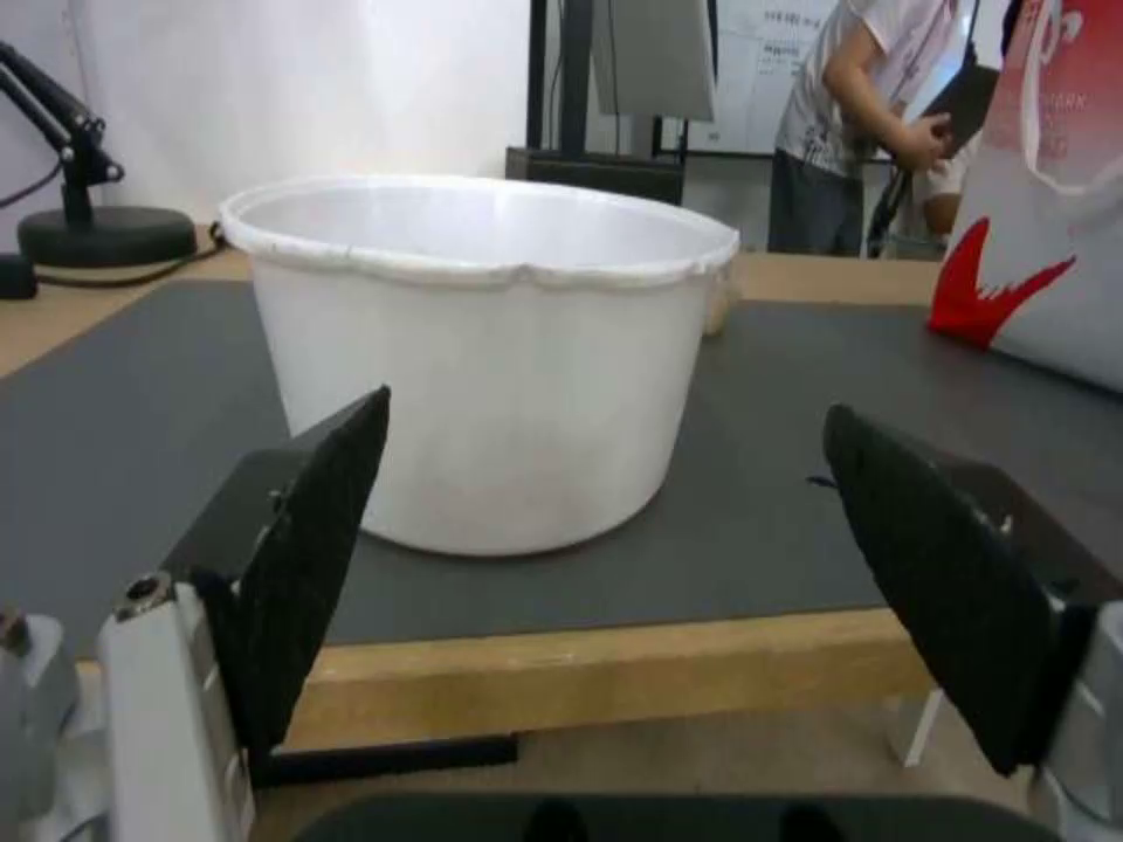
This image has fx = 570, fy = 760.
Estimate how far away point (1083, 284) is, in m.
0.429
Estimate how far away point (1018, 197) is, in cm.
46.0
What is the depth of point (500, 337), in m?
0.186
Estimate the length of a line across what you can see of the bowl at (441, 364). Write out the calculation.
Actual span ≈ 17.2 cm
Opposite edges: (269, 351), (690, 383)
Span in pixels = √((690 − 269)² + (383 − 351)²) = 422 px
